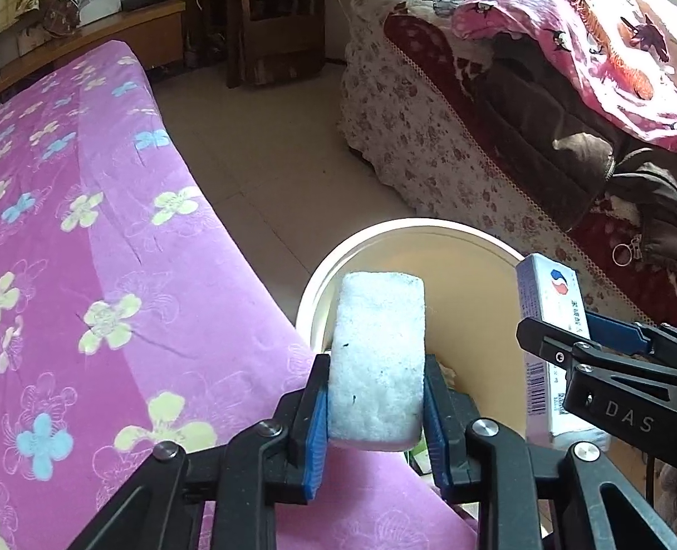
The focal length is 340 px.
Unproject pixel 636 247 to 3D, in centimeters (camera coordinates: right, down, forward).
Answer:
(42.4, -4.1, 35.1)

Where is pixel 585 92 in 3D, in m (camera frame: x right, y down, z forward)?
(0.375, -0.290, 0.371)

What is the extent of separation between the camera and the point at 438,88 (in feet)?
1.779

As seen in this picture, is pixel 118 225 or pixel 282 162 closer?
pixel 118 225

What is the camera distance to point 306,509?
118mm

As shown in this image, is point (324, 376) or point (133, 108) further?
point (133, 108)

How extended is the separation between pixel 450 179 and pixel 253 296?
59.0cm

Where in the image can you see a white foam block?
[378, 357]

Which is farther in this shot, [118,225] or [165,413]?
[118,225]

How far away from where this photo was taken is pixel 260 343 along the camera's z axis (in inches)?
6.36

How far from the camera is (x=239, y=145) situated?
97.6cm

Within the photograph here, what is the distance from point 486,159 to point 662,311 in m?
0.398

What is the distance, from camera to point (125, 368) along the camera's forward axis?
0.144 m

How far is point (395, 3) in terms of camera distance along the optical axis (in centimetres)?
54.2

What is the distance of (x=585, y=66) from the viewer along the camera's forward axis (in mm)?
364

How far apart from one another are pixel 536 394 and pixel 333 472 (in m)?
0.111

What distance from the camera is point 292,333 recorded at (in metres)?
0.170
